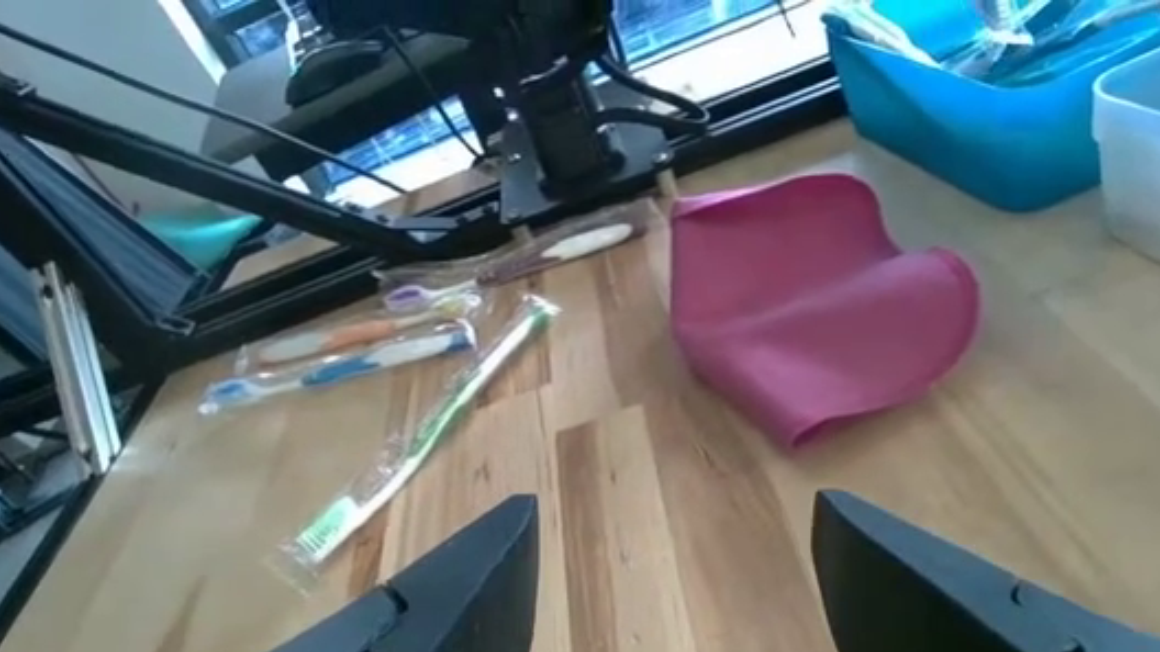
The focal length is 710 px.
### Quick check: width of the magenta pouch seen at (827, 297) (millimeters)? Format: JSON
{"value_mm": 129}

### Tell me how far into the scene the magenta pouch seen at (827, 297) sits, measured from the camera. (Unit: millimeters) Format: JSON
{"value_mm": 312}

